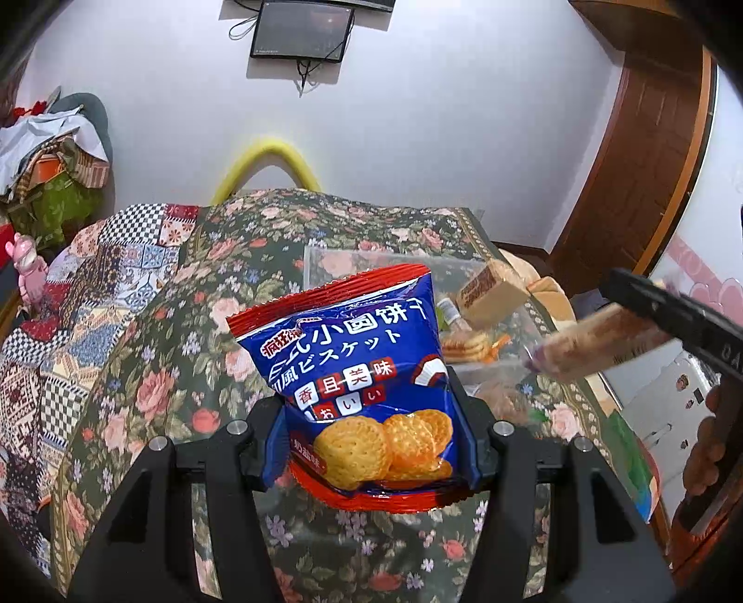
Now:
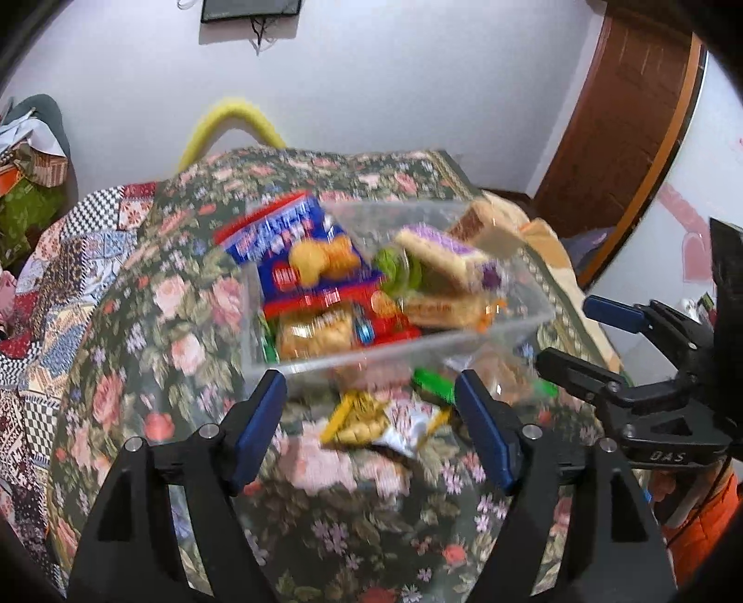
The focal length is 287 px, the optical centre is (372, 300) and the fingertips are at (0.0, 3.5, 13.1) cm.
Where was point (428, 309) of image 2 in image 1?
[447, 348]
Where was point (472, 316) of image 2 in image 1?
[482, 353]
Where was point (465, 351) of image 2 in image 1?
[475, 382]
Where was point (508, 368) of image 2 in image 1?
[508, 397]
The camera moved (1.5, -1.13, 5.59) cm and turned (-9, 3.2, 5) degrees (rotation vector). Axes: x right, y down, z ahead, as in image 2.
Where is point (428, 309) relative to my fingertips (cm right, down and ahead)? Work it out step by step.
In image 1: (447, 348)
Lens distortion: small
With the camera's turn undone = (447, 348) rotated by (9, -3.2, -5) degrees = (431, 296)
Parallax in y = 296 - 309 = -13 px
Pixels from centre = 296 - 300 = -4 px
Depth = (focal length * move down - pixels from centre * move ahead) / parallax = (287 * (-1.13) - (-4) * 5.59) / (-13) = (-324.31 - (-22.36)) / (-13) = -301.95 / (-13) = 23.2 cm
Right of the camera = (x - centre x) * depth / focal length = (428 - 372) * 23.2 / 287 = 4.5 cm
Down from the camera = (y - centre y) * depth / focal length = (309 - 300) * 23.2 / 287 = 0.7 cm
Offset = (right, down, depth) - fingertips = (4.5, 0.7, 23.2) - (0.0, 3.5, 13.1) = (4.5, -2.8, 10.1) cm
Would closing now pinch that exact spot? no
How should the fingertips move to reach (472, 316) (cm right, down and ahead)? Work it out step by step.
In image 1: (482, 353)
Lens distortion: too large to triangulate
Depth by eye ~ 20.3 cm
Right of the camera ~ 7.5 cm
Down from the camera ~ 1.2 cm
Offset = (right, down, depth) - fingertips = (7.5, 1.2, 20.3) - (0.0, 3.5, 13.1) = (7.5, -2.3, 7.2) cm
Would closing now pinch that exact spot? no
